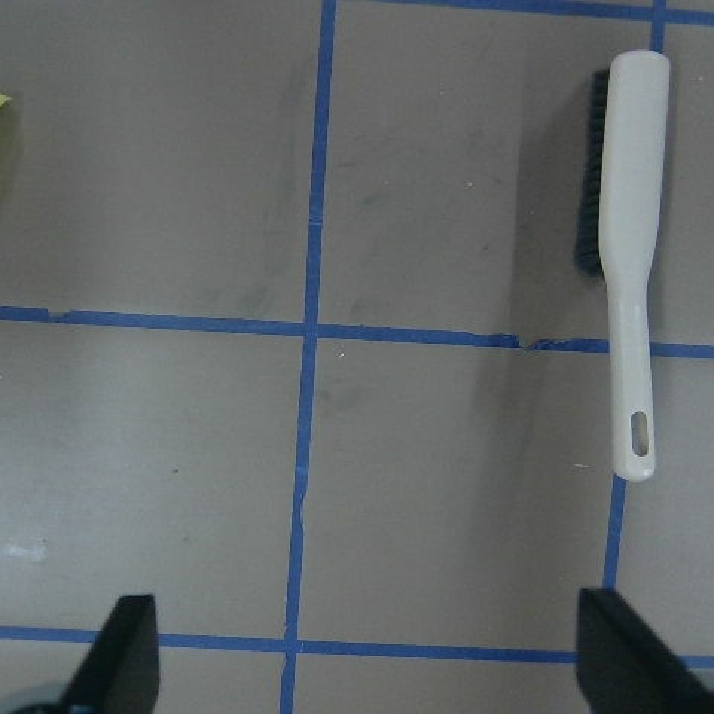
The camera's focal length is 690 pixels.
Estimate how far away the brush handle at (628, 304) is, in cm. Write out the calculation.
Physical size: about 27.8 cm
Edges: (622, 476), (637, 51)
Size in the image = sqrt((637 - 622)^2 + (476 - 51)^2) = 425 px
Depth = focal length * physical size / size in the image = 690 * 27.8 / 425 = 45.1 cm
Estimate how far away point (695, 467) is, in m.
0.515
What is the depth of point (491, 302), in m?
0.503
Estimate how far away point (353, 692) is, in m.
0.523
